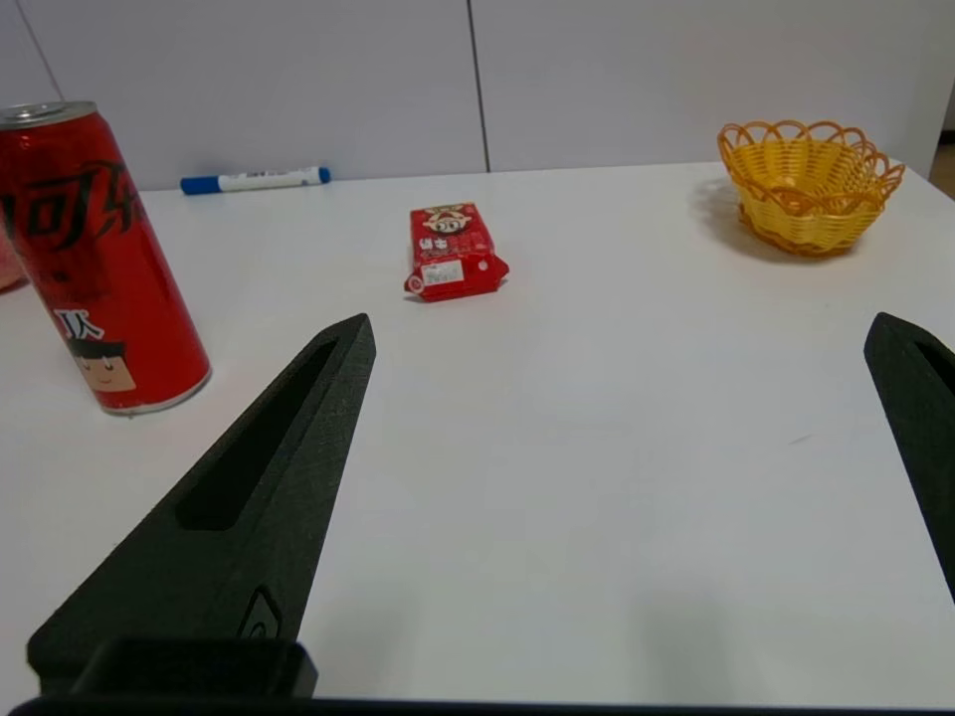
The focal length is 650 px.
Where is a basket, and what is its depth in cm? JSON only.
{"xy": [816, 177], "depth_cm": 49.8}
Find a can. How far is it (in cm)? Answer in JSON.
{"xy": [37, 150], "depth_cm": 26.6}
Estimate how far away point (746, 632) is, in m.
0.221
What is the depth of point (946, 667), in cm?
20.6
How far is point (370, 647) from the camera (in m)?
0.224
